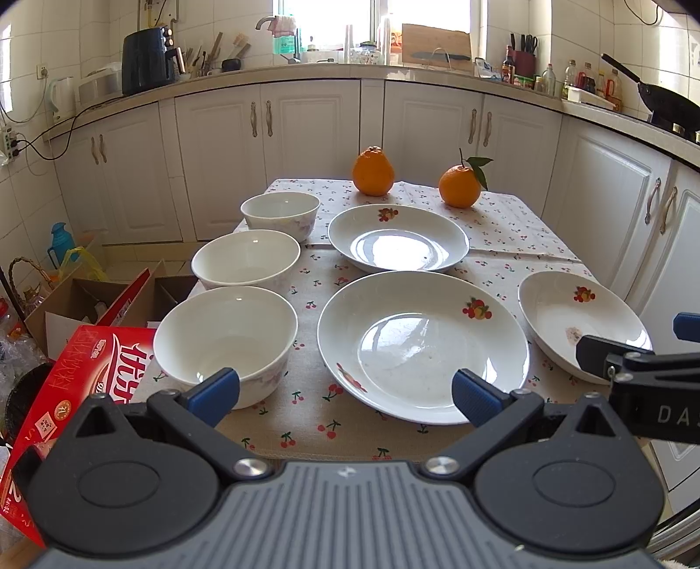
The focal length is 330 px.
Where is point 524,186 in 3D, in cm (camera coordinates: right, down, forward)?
(76.9, -46.7, 120.6)

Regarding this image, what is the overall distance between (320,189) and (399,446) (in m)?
0.532

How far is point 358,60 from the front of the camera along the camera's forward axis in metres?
1.256

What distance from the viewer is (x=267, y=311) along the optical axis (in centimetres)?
26.7

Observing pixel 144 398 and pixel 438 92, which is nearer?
pixel 144 398

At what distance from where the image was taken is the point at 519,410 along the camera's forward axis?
7.8 centimetres

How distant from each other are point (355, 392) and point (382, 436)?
0.137ft

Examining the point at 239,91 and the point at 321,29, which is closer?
the point at 239,91

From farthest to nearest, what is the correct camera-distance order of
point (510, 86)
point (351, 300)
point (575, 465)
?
point (510, 86) → point (351, 300) → point (575, 465)

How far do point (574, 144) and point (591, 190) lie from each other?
0.221 meters

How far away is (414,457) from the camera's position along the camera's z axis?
0.206 meters

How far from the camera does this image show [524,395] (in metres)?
0.086

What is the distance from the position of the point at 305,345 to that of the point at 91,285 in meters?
0.888

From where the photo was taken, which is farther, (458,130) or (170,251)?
(170,251)

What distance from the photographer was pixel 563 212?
1.105 meters

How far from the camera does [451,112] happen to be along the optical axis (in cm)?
105.8

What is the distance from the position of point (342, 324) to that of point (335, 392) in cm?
6.4

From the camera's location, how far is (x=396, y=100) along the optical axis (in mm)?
1043

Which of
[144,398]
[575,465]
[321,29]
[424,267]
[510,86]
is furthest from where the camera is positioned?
[321,29]

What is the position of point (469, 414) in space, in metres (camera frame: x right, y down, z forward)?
(0.048, 0.047, 0.115)

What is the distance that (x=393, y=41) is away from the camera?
1246 millimetres

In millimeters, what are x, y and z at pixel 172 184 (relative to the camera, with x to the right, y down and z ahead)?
(-780, -491, 1251)

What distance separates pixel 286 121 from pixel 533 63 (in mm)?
1298
